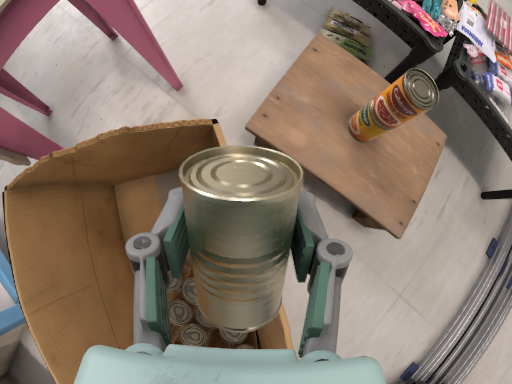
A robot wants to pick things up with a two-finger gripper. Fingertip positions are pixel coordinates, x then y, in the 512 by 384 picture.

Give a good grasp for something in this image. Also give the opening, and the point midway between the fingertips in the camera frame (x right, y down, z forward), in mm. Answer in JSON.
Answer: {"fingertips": [[391, 72], [424, 122]], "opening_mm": 74, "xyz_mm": [190, -117, 275]}

